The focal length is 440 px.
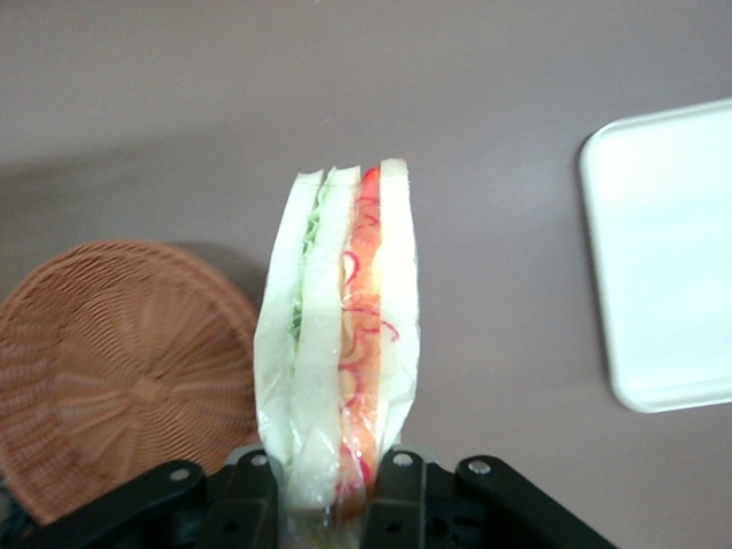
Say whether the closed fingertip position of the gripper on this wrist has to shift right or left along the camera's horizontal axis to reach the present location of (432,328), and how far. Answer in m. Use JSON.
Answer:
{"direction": "right", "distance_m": 0.073}

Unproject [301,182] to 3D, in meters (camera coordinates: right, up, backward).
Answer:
(-0.027, 0.039, -0.176)

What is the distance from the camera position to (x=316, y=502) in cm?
10.6

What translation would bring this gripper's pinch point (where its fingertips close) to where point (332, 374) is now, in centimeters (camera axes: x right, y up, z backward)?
(0.2, 2.8, 4.7)

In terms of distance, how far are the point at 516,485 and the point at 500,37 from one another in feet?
1.354

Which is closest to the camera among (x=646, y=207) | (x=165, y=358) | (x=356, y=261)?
(x=356, y=261)

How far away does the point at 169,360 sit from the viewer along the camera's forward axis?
432 mm

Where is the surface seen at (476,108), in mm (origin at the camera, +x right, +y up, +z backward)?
(99, 159, -409)

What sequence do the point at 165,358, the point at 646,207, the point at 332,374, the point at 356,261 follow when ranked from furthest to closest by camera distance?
the point at 165,358 > the point at 646,207 > the point at 356,261 > the point at 332,374

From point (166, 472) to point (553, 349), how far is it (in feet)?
1.253

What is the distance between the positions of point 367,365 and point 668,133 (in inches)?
16.30

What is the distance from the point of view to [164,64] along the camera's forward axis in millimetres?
431

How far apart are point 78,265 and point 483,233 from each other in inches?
14.67

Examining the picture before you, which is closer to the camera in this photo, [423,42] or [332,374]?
[332,374]

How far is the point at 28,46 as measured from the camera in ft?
1.449

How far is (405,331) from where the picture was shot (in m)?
0.127

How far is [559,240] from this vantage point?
1.347ft

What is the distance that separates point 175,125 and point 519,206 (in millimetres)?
342

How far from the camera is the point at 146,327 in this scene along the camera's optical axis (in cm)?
43.1

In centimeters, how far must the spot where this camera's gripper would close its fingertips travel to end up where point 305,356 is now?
5.4

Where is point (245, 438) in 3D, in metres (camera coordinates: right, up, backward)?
(-0.121, -0.154, -0.431)

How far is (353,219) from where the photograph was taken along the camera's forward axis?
0.499 feet

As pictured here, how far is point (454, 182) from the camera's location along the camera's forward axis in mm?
415

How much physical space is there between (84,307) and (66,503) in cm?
18.9

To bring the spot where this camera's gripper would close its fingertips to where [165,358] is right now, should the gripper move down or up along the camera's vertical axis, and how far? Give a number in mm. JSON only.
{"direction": "down", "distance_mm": 24}

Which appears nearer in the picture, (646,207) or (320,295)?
(320,295)
